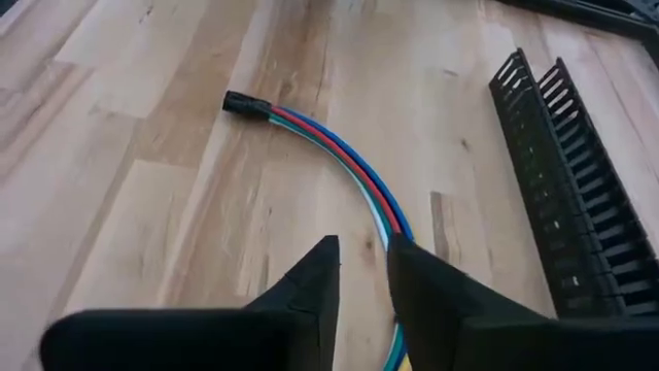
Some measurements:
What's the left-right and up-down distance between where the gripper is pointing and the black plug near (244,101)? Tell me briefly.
8.1 cm left and 2.7 cm up in the tool frame.
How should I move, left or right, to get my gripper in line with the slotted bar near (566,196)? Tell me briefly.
Pretty sure it's right.
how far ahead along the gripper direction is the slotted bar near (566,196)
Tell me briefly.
The slotted bar near (566,196): 13.7 cm.
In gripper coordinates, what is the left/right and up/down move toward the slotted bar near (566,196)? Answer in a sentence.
It's 16.7 cm right and 3.8 cm down in the gripper's frame.
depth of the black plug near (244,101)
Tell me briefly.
Somewhere near 26.7 cm.
